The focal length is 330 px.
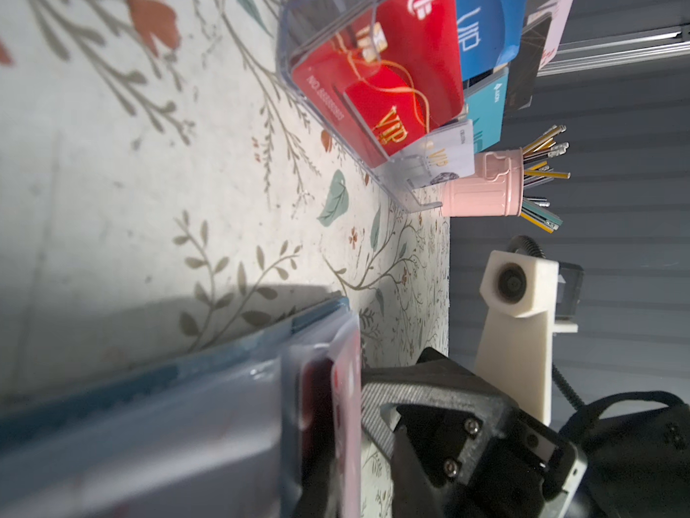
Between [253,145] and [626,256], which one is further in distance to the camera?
[626,256]

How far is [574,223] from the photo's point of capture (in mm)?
633

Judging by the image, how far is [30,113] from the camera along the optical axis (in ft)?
0.17

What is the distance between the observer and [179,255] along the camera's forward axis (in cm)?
7.4

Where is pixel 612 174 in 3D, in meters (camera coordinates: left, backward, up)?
(-0.519, -0.611, 0.152)

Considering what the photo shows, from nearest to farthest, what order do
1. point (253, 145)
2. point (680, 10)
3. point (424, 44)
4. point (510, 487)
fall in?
point (253, 145) → point (424, 44) → point (510, 487) → point (680, 10)

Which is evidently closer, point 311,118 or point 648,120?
point 311,118

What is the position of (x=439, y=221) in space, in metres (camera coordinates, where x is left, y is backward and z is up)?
(-0.148, -0.506, 0.053)

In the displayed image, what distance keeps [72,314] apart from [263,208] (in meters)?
0.05

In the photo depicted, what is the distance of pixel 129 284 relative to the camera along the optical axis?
0.06 meters

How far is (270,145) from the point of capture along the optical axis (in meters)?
0.10

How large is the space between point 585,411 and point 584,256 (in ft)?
1.74

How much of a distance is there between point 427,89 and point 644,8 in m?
0.69

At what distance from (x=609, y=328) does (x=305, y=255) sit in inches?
28.40

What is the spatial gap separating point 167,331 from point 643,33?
0.87 meters

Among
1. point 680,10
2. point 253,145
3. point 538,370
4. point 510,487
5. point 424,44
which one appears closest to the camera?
point 253,145

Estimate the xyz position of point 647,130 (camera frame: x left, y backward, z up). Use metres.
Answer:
(-0.570, -0.592, 0.226)

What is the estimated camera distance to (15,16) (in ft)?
0.16

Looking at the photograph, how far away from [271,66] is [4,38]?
6.6 centimetres

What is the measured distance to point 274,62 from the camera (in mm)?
106

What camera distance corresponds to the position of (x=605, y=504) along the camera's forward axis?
0.18 meters

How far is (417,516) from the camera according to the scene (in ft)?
0.21

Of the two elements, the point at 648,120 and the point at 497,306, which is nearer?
the point at 497,306
